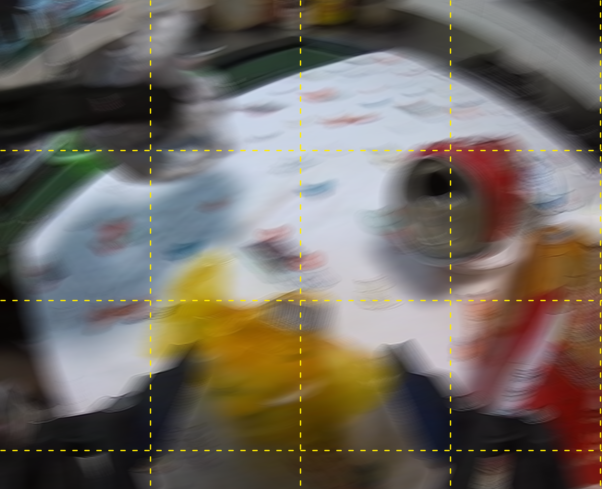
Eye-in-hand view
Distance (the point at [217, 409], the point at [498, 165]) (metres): 0.183
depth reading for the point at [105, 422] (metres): 0.052
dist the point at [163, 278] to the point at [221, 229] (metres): 0.053
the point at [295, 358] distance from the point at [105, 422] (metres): 0.083
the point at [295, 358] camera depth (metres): 0.116
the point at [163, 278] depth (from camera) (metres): 0.168
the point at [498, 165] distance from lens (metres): 0.104
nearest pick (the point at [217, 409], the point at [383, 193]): point at [217, 409]
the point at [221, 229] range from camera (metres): 0.192
